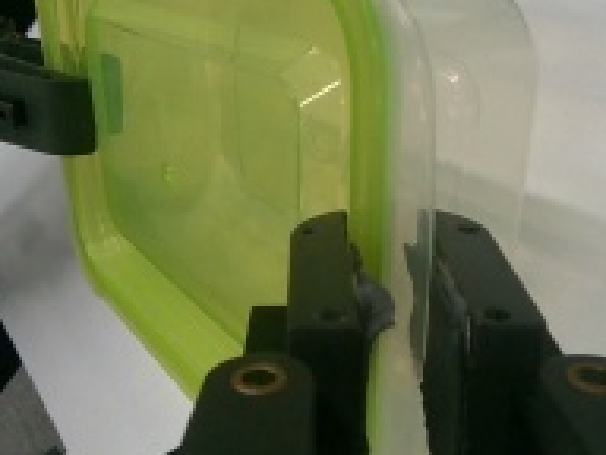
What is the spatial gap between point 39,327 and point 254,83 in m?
0.18

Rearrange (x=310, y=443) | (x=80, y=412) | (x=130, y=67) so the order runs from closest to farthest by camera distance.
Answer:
(x=310, y=443), (x=130, y=67), (x=80, y=412)

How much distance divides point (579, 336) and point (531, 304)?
0.08 metres

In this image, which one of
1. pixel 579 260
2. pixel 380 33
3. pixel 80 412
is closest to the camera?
pixel 380 33

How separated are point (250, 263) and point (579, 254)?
0.272 feet

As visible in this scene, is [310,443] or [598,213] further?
[598,213]

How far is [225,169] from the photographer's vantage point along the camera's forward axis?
0.608 feet

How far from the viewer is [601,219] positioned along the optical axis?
15.7 centimetres

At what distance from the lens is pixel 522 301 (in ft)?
0.26

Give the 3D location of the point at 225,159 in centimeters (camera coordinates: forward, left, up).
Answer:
(18.4, 2.0, 1.8)

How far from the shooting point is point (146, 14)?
188 millimetres

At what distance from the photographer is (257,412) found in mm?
65

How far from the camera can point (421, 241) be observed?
9.4 cm

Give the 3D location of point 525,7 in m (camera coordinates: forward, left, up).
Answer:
(0.201, -0.066, 0.065)

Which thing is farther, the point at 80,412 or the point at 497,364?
the point at 80,412

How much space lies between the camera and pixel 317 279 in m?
0.09

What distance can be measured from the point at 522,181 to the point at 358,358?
113 millimetres

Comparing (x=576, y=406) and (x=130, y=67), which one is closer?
(x=576, y=406)

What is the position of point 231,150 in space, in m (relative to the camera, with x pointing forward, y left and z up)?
(0.181, 0.018, 0.020)

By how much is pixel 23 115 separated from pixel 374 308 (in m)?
0.15

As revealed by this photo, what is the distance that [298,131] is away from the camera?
6.40 inches

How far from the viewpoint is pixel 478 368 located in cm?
7.5

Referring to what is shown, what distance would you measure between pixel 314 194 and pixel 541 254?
56mm
